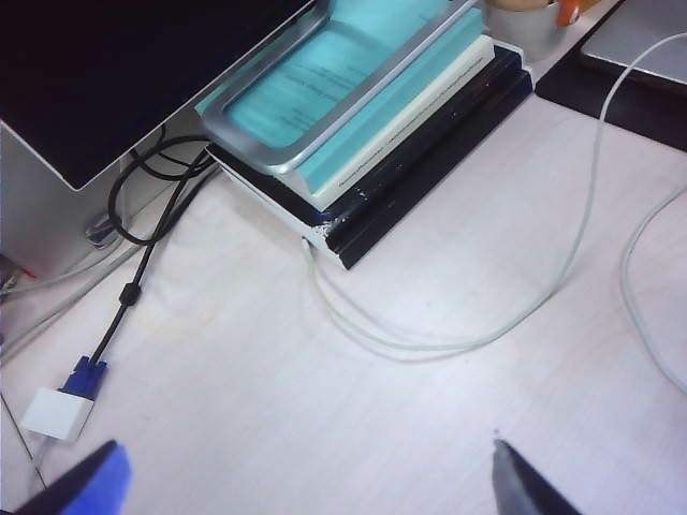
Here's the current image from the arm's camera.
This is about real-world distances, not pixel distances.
Prompt: The point at (13, 438) from the point at (466, 115), distance? Round it.
Response: about 0.55 m

Prompt: Determine whether the point at (231, 244) is positioned at a distance of less than 0.2 m from the camera. Yes or no?
Response: no

Prompt: Tell me the distance from the viewpoint to the point at (81, 456). Round it.
Response: about 0.44 m

Prompt: What depth does the camera see the point at (204, 261) at? Round it.
Response: about 0.53 m

Prompt: Which one is more distant from the lens: the point at (120, 265) or the point at (13, 438)?
Response: the point at (120, 265)

Prompt: How far away from the viewer does the point at (294, 267) sit? Round it.
Response: about 0.50 m

Prompt: Now find how far the point at (294, 267) is from the point at (120, 265). Round it.
Response: about 0.22 m

